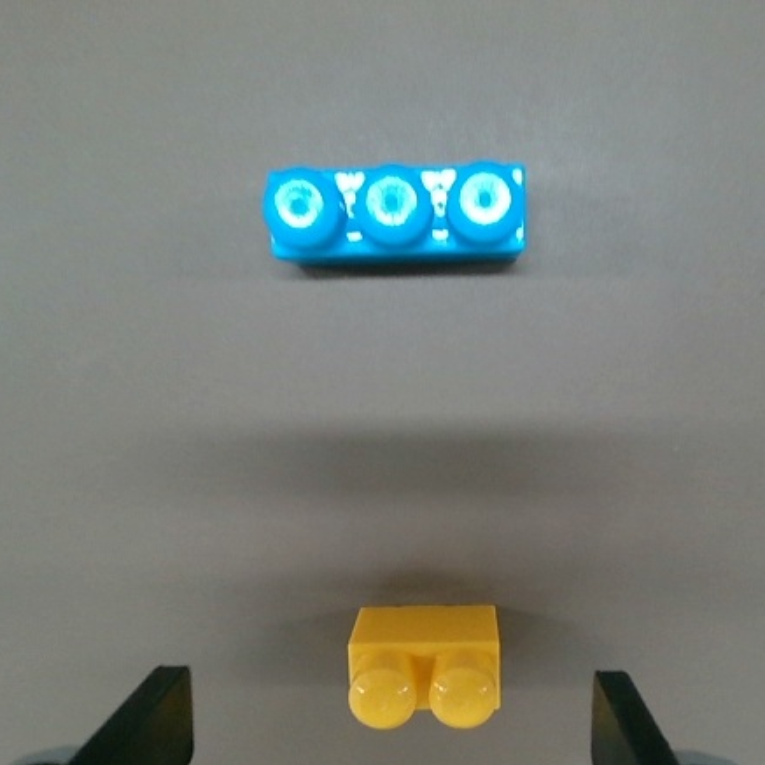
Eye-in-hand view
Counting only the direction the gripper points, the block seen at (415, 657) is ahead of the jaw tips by 0.11 m.
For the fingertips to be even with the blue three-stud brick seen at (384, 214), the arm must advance 0.08 m.
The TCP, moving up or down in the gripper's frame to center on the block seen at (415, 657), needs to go 0.04 m down.
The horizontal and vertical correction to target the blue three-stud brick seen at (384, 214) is 0.01 m to the left and 0.13 m up.
